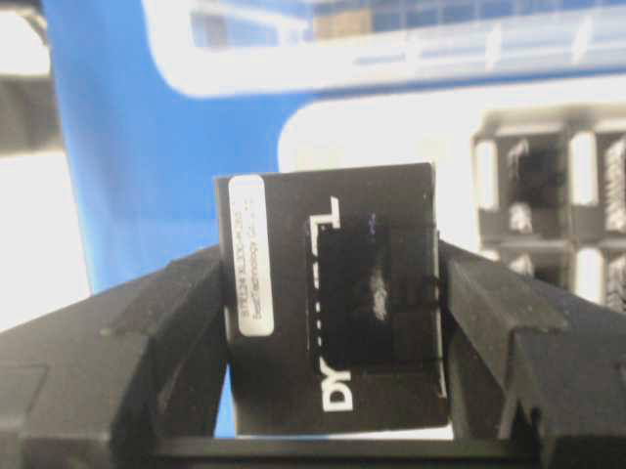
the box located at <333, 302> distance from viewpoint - 133 millimetres
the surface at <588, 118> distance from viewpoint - 350 millimetres
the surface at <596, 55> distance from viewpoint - 222 millimetres
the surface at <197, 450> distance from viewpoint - 82 millimetres
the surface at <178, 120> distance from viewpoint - 453 millimetres
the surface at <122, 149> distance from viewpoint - 474 millimetres
